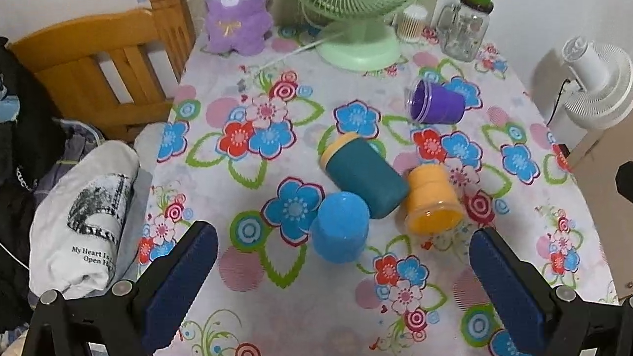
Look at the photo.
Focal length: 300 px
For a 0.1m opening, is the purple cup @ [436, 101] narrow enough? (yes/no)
yes
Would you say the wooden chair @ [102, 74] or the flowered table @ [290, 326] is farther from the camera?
the wooden chair
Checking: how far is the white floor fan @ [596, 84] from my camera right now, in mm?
639mm
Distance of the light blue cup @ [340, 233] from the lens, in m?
0.293m
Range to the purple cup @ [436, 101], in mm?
445mm
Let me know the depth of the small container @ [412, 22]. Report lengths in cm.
60.1cm
